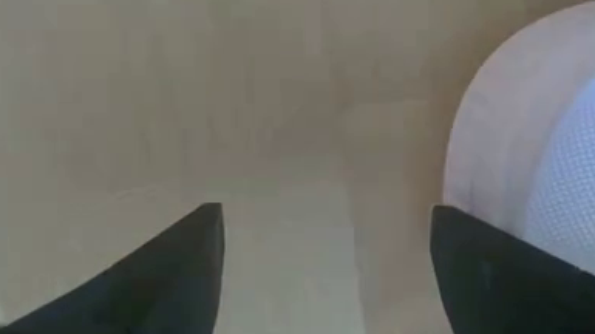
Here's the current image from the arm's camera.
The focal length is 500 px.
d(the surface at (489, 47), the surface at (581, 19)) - 2.0 centimeters
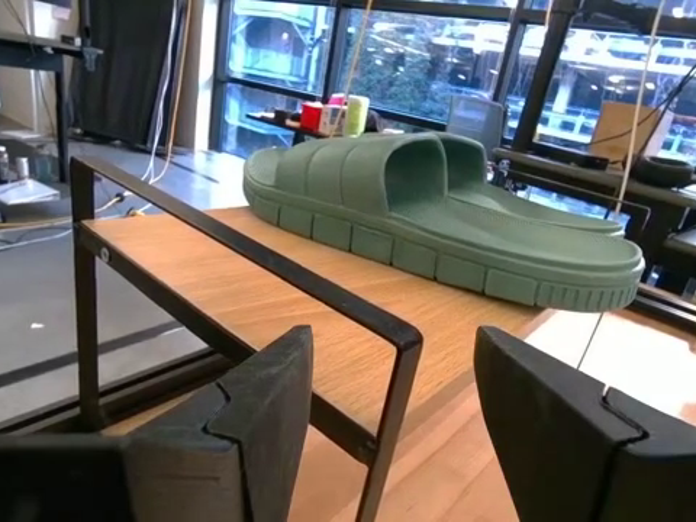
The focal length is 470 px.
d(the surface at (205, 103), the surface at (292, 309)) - 504.4 centimeters
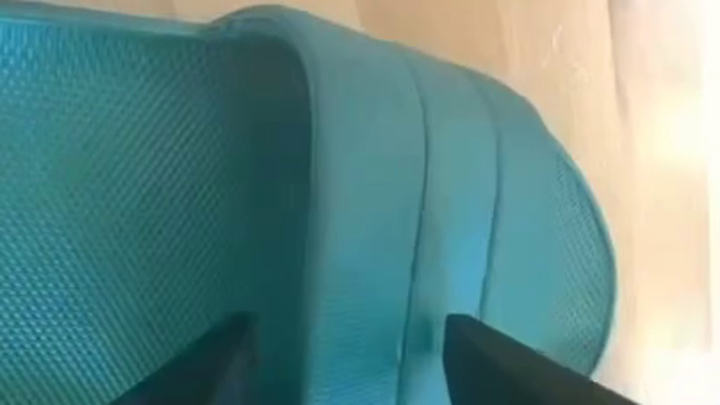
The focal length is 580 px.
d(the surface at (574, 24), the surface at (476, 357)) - 14.9 centimeters
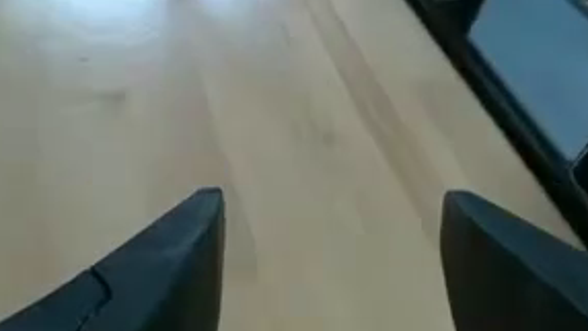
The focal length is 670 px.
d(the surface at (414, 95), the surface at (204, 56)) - 14.0 centimeters
